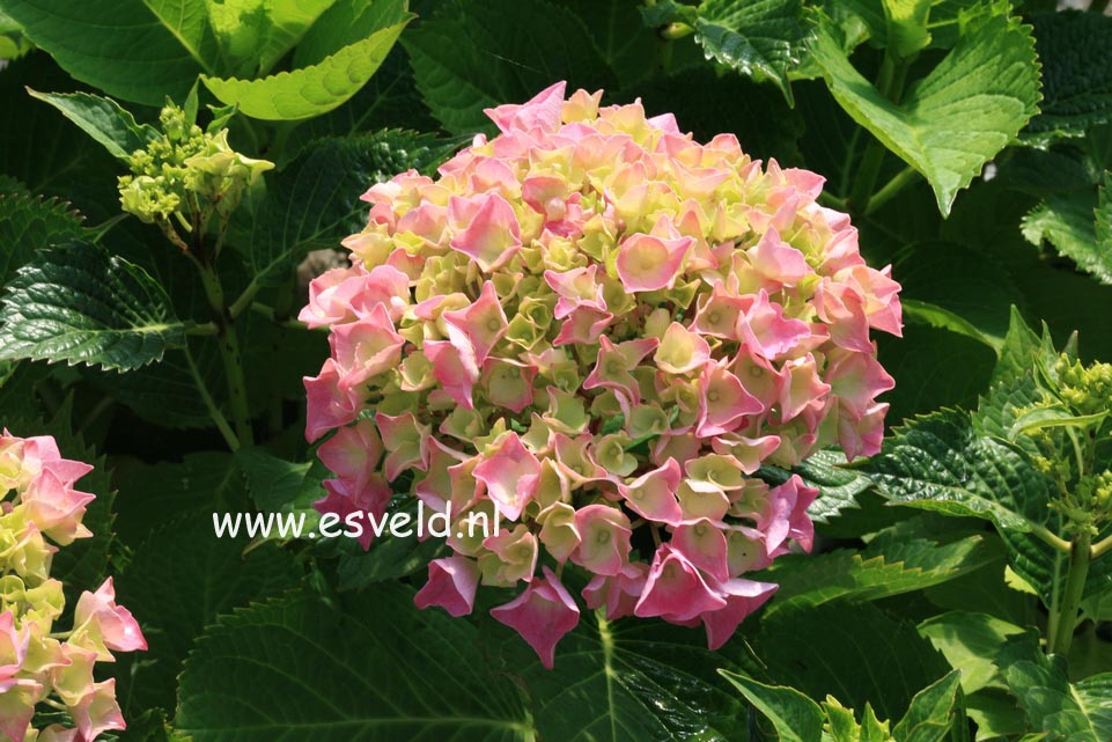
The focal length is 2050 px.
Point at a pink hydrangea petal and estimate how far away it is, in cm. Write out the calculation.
Position in the image: (540, 615)
Endpoints: (540, 661), (543, 567)
Size in pixels = √((543 - 540)² + (661 - 567)²) = 94 px
True size ≈ 2.4 cm
Depth = focal length × true size / size in pixels = 2050 × 2.4 / 94 = 52.3 cm
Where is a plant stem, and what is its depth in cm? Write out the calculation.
Position in the image: (229, 353)
Endpoints: (208, 265), (248, 443)
Size in pixels = √((248 - 208)² + (443 - 265)²) = 182 px
True size ≈ 5.6 cm
Depth = focal length × true size / size in pixels = 2050 × 5.6 / 182 = 63.1 cm
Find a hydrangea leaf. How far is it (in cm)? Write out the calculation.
Position in the image: (945, 101)
Endpoints: (848, 112), (1038, 89)
Size in pixels = √((1038 - 848)² + (112 - 89)²) = 191 px
True size ≈ 6.0 cm
Depth = focal length × true size / size in pixels = 2050 × 6.0 / 191 = 64.4 cm
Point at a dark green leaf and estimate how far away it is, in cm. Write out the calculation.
Position in the image: (331, 196)
Endpoints: (248, 256), (431, 136)
Size in pixels = √((431 - 248)² + (256 - 136)²) = 219 px
True size ≈ 6.7 cm
Depth = focal length × true size / size in pixels = 2050 × 6.7 / 219 = 62.7 cm
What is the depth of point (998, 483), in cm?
58.5
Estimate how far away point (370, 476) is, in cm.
54.5
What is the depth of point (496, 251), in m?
0.537
